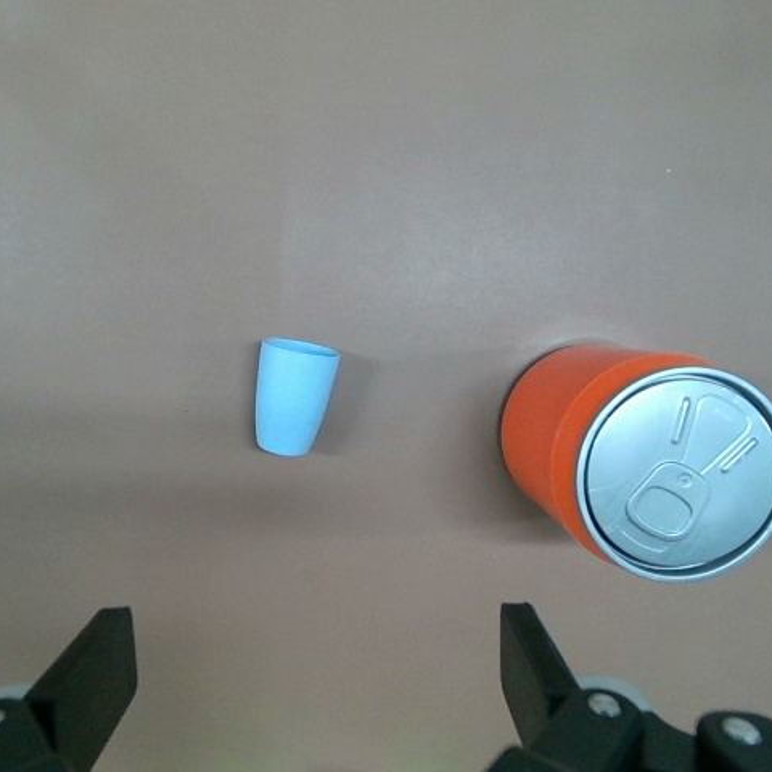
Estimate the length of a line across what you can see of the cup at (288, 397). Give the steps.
Real size ~ 7.1 cm
Edges: (255, 390), (326, 405)
Size in pixels = sqrt((326 - 255)**2 + (405 - 390)**2) = 73 px
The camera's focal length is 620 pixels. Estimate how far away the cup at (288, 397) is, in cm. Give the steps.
Distance from the camera = focal length * real size / size in pixels = 620 * 7.1 / 73 = 60.3 cm
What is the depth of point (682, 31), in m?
0.618
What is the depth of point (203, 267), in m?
0.642
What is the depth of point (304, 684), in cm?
69.7
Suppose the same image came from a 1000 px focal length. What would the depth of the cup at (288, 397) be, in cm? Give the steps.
Distance from the camera = focal length * real size / size in pixels = 1000 * 7.1 / 73 = 97.3 cm
